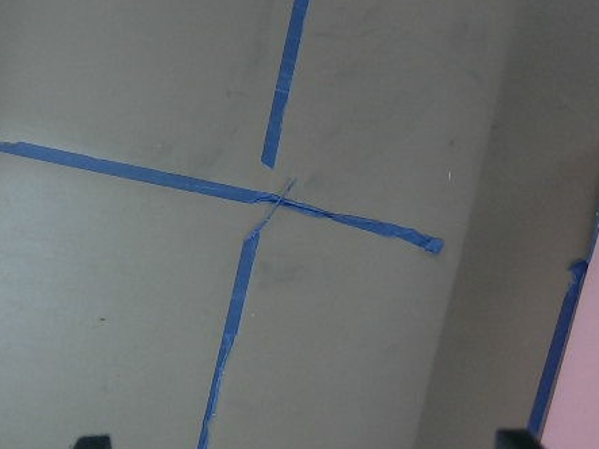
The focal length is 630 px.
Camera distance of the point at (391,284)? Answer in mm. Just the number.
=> 460
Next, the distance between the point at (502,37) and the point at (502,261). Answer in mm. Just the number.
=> 158
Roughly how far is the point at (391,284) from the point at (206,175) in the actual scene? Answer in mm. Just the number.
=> 154
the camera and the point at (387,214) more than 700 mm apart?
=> Nope
